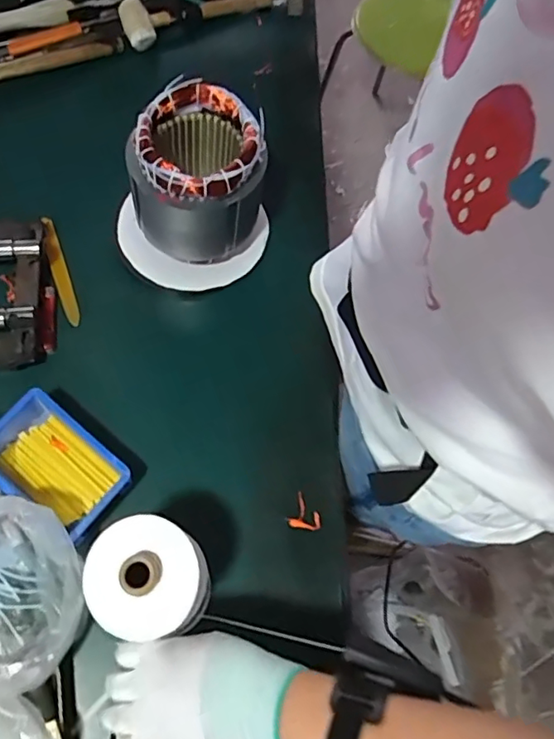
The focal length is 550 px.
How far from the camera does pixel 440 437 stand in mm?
391

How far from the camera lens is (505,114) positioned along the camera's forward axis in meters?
0.232

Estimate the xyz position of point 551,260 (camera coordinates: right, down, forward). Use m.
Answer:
(0.095, -0.039, 0.203)

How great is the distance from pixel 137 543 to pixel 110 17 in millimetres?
856

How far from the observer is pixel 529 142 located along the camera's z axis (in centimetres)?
21.8

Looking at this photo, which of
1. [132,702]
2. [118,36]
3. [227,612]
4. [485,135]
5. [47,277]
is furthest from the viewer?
[118,36]

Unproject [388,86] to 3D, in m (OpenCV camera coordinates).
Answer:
(0.395, -1.027, 1.978)

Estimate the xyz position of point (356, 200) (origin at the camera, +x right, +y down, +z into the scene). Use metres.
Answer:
(0.251, -0.558, 1.802)

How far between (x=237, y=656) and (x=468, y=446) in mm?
233

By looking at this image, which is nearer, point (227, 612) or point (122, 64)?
point (227, 612)

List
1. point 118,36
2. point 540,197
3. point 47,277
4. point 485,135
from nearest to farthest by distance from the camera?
point 540,197 < point 485,135 < point 47,277 < point 118,36

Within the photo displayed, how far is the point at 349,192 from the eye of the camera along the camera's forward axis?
1804 millimetres

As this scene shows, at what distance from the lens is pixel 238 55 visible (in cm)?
91.8

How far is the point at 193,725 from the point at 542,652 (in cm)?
122.8

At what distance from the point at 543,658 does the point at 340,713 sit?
1.210 m

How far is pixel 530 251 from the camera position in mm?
211

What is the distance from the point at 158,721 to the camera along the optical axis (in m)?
0.409

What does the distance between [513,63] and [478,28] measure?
0.042m

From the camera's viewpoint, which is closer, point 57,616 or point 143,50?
point 57,616

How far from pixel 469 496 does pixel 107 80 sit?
2.639 feet

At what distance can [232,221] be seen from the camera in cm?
63.0

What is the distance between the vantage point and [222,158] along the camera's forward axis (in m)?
0.652

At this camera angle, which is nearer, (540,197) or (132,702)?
(540,197)
